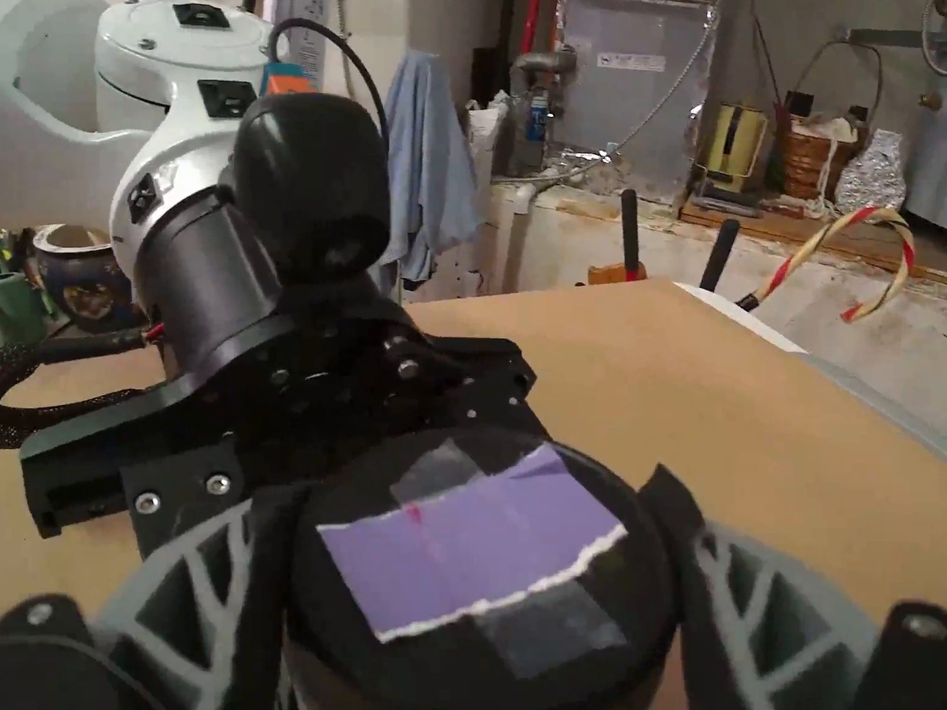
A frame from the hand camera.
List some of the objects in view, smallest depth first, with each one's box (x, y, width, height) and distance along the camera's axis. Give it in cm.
1. blue towel: [377, 51, 106, 231], 111.9 cm
2. wicker basket: [780, 122, 80, 79], 131.9 cm
3. dark ceramic pot: [31, 225, 112, 108], 162.3 cm

